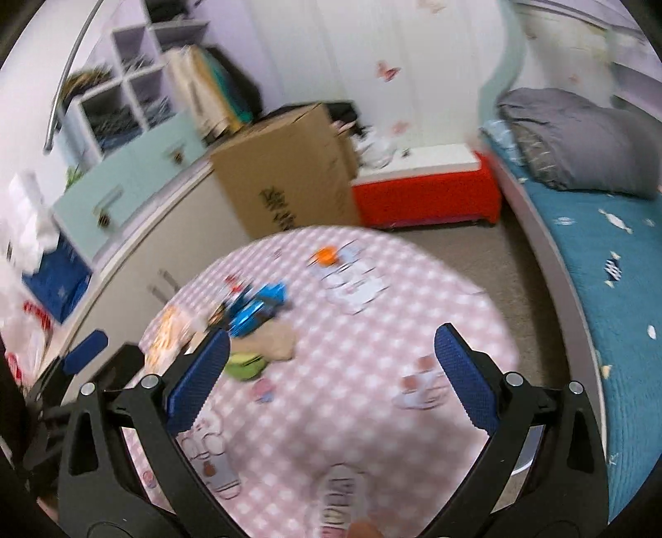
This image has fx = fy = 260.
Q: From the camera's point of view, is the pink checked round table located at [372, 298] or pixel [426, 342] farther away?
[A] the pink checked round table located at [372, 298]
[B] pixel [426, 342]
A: A
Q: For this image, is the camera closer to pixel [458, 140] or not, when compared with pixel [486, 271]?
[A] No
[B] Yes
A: A
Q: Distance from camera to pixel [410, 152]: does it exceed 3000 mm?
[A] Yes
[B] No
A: B
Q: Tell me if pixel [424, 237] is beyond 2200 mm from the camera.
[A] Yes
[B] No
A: B
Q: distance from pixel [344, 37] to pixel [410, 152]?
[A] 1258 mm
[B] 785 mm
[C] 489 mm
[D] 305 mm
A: B
